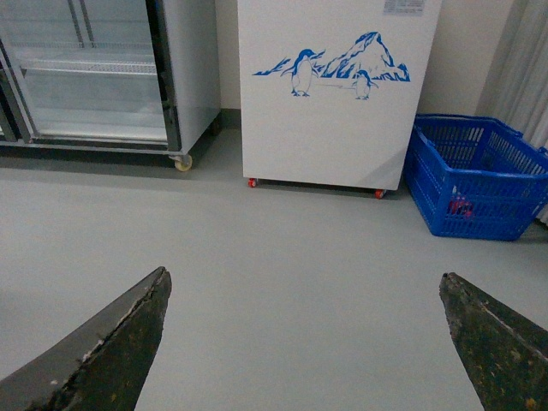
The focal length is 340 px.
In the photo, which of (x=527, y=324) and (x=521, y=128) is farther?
(x=521, y=128)

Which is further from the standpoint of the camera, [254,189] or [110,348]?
[254,189]

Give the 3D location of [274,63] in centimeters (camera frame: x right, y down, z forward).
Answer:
(0.2, -40.0, 92.9)

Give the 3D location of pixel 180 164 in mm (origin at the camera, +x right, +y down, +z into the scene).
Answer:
(-329, -160, 1201)

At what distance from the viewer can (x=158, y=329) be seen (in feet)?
0.297

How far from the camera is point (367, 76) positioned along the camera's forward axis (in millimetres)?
921

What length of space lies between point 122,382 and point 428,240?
984mm

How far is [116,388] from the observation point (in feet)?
0.241

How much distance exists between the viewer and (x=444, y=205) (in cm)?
92.7

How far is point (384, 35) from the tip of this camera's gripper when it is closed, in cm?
93.1

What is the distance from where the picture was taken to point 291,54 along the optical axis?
0.910m

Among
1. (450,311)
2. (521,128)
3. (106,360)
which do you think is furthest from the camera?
(521,128)

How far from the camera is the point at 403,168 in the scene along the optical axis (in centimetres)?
114.6

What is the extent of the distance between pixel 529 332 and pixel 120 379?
0.293 feet

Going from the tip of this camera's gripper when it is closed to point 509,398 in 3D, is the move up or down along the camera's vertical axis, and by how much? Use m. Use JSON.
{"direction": "down", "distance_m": 0.020}

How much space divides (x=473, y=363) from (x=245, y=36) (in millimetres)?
964

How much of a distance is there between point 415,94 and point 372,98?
116mm

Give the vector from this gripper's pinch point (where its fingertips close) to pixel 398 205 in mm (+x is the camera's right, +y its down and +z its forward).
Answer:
(390, -35, 988)

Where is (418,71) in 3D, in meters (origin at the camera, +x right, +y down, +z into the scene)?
(0.382, -0.367, 0.896)

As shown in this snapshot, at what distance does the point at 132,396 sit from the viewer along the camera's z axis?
80 mm

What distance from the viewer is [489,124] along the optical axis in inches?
45.61

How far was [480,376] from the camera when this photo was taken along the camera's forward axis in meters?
0.083

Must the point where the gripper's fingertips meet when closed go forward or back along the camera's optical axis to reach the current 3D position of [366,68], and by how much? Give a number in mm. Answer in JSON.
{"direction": "forward", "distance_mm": 809}

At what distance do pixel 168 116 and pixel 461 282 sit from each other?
107.1 cm

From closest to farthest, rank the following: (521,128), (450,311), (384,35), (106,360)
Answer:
(106,360)
(450,311)
(384,35)
(521,128)
